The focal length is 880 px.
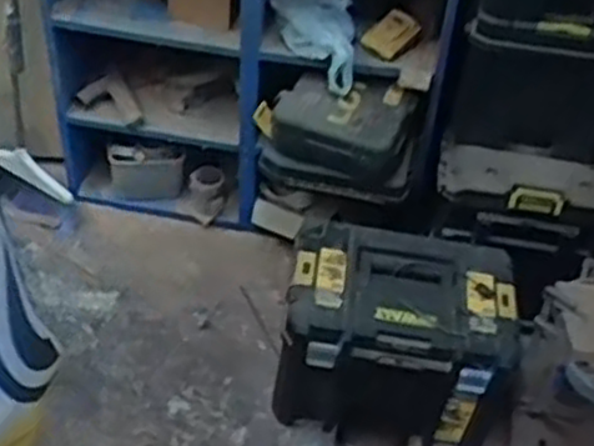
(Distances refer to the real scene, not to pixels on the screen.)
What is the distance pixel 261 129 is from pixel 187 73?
23.1cm

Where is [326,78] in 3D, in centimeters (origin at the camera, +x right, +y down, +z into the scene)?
(5.9, -29.1, 178.7)

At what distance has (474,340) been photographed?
1593 mm

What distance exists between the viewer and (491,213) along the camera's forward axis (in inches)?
71.38

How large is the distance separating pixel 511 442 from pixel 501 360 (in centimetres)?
22.6

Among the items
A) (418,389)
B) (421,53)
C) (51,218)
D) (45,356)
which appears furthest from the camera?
(51,218)

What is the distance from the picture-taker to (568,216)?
1793 mm

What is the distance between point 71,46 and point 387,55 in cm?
67.2

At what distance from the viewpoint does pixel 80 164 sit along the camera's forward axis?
210.1 centimetres

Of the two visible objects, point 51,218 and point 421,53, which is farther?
point 51,218

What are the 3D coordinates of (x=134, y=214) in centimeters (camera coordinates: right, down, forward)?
(-39.9, -2.1, 215.1)

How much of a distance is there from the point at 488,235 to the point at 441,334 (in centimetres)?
31.9

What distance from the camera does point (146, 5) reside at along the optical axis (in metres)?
1.849

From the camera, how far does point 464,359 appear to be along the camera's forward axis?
1.590 m

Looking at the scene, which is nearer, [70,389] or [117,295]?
[70,389]

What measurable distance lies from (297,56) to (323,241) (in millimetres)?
380

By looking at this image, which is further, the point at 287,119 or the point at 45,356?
the point at 287,119

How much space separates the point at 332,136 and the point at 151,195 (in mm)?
546

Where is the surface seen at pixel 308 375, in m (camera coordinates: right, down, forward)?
(0.022, 0.284, 1.645)

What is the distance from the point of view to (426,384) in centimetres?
162.5

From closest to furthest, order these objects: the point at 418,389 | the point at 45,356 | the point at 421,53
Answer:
1. the point at 45,356
2. the point at 418,389
3. the point at 421,53

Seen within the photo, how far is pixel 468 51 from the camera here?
5.696 ft

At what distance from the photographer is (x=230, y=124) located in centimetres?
197.2
